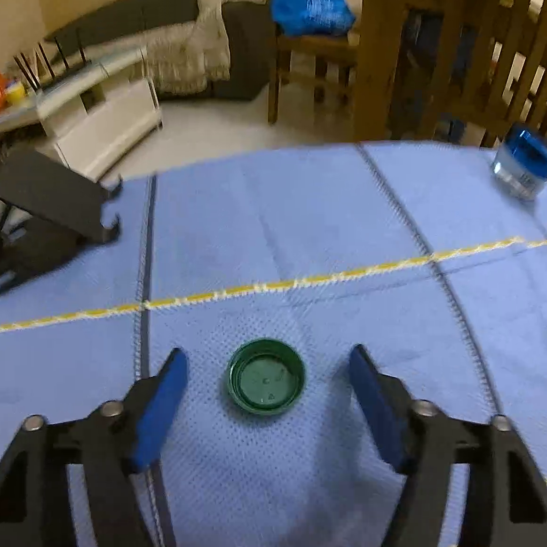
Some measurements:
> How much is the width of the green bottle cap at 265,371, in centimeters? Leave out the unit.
3.3
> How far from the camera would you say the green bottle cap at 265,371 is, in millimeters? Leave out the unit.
123
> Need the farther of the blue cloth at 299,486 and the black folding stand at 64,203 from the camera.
black folding stand
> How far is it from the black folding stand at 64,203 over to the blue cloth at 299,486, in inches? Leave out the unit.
8.5
